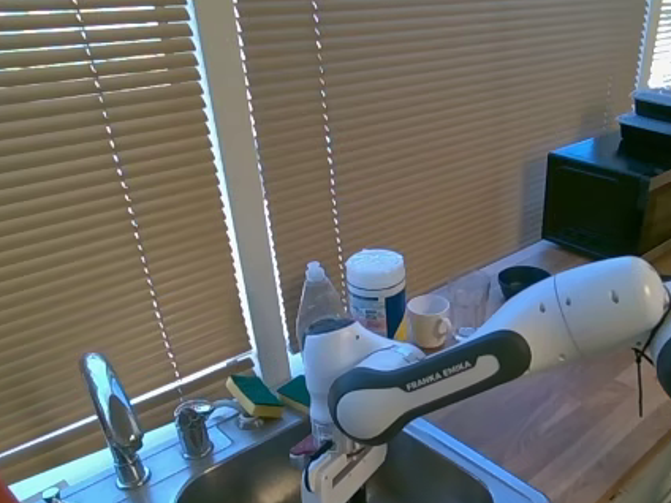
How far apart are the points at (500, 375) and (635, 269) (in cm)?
19.5
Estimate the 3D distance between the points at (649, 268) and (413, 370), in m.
0.30
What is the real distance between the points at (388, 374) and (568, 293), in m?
0.23
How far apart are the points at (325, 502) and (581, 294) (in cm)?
43.6
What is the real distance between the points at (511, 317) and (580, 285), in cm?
8.7
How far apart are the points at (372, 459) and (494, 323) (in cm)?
35.0
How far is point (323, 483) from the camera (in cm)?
85.2
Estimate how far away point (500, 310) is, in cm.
77.6
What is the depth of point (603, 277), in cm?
73.1
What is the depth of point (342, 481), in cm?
89.9
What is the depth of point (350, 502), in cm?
93.7
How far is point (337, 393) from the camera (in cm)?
78.4
